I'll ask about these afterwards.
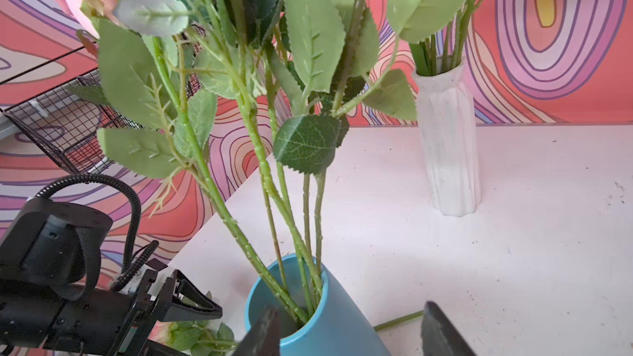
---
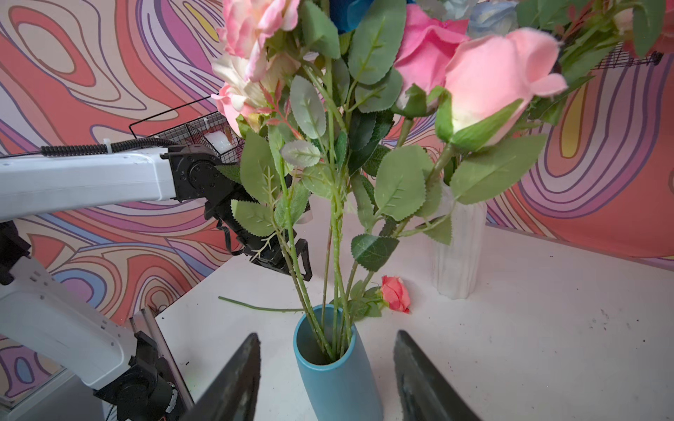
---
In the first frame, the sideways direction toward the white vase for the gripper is right.
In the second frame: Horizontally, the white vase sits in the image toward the right.
